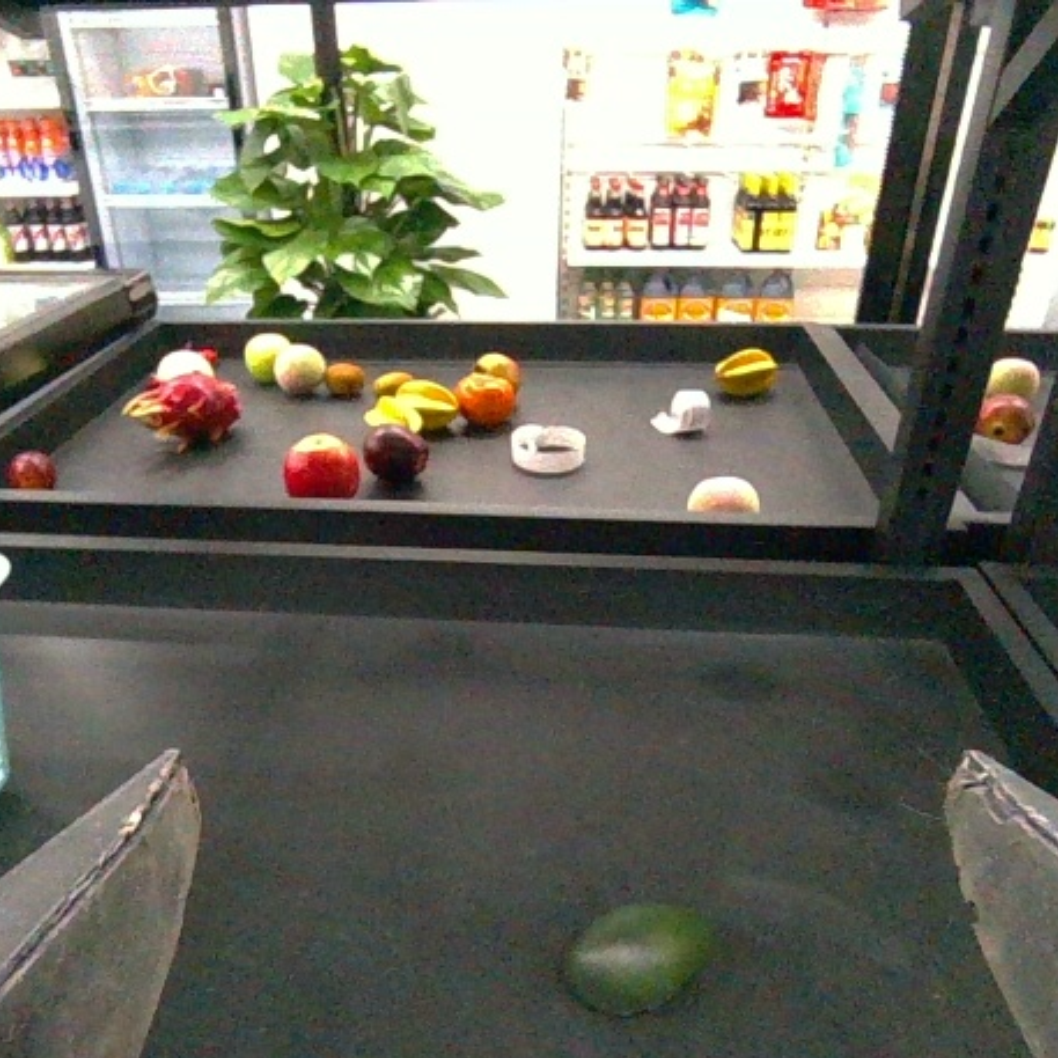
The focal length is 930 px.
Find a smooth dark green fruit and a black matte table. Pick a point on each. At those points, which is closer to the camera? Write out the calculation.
Smooth dark green fruit: at (642, 957), depth ≈ 53.4 cm
Black matte table: at (429, 788), depth ≈ 71.5 cm
Compare the depths: 53.4 < 71.5
Answer: smooth dark green fruit
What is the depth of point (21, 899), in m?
0.075
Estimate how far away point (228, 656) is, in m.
0.871
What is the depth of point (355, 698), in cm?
81.2
